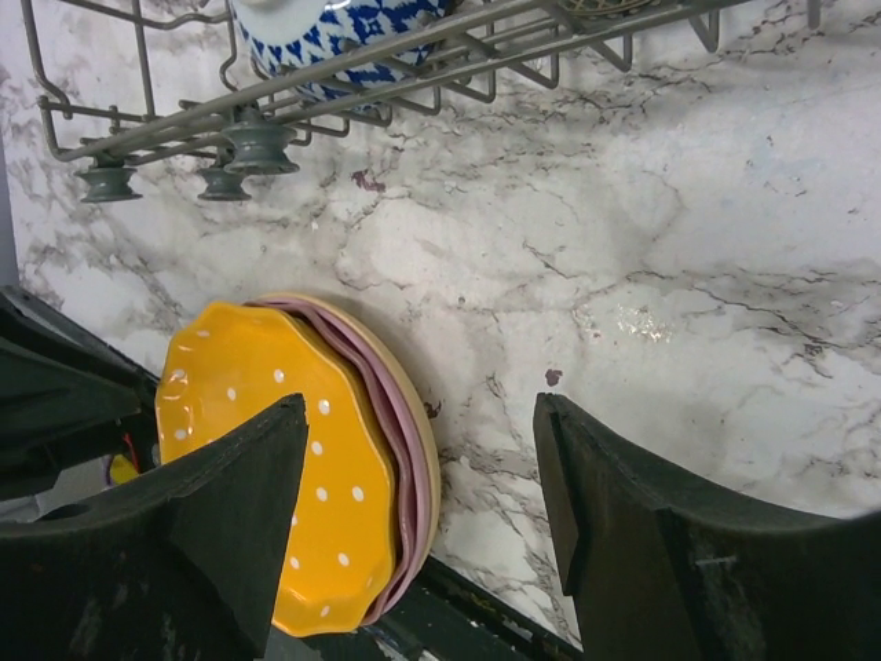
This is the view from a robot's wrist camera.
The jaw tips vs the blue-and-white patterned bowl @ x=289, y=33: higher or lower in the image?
The jaw tips are lower in the image.
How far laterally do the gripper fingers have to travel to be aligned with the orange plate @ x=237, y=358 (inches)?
4.6 in to the left, approximately.
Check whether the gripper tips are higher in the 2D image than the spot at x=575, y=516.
Yes.
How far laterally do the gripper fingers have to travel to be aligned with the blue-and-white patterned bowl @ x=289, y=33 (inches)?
2.3 in to the left, approximately.
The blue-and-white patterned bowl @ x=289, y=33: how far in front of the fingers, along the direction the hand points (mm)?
That'd be 163 mm.
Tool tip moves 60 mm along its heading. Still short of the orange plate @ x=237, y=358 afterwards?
yes
